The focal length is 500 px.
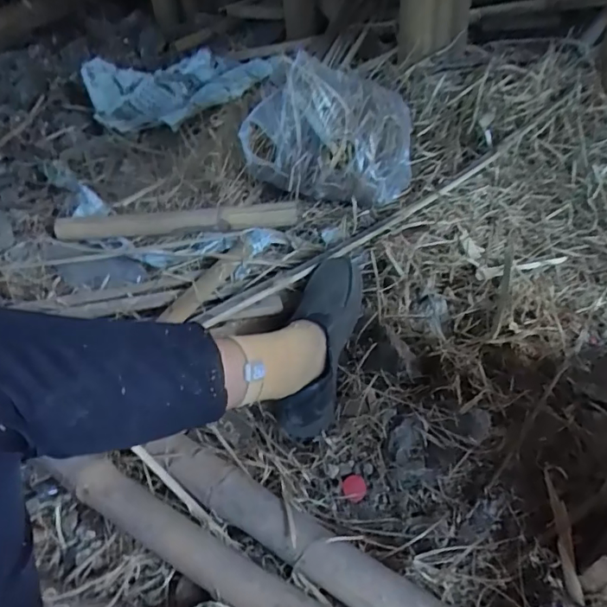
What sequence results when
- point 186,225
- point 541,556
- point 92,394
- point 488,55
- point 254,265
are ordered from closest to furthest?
1. point 92,394
2. point 541,556
3. point 254,265
4. point 186,225
5. point 488,55

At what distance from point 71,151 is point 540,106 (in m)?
1.059

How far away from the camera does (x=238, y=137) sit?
912 millimetres

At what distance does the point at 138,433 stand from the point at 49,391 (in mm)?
118

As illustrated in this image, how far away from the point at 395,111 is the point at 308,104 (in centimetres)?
17.3

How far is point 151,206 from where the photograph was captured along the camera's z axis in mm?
1018

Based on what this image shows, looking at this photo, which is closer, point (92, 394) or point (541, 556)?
point (92, 394)

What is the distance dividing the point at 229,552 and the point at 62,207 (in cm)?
78.0

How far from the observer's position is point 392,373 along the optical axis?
702 mm

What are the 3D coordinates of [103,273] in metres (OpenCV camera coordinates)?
(-0.341, -0.051, 0.859)

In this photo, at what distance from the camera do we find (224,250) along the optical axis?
877 millimetres

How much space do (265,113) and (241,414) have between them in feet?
1.700

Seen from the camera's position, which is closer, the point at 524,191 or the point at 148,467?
the point at 148,467

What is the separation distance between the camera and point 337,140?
0.843 meters

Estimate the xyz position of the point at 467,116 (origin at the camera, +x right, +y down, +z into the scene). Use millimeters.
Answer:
(326, -372, 1004)

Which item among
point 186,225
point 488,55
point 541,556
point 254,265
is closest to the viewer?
point 541,556

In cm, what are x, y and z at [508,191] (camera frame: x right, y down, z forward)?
(36.8, -20.1, 90.6)

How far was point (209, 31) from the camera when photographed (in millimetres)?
1745

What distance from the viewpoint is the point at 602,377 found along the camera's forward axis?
66.0 centimetres

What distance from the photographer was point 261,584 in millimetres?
506

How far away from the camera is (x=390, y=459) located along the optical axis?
24.94 inches

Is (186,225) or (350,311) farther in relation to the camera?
(186,225)

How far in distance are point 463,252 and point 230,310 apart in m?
0.386
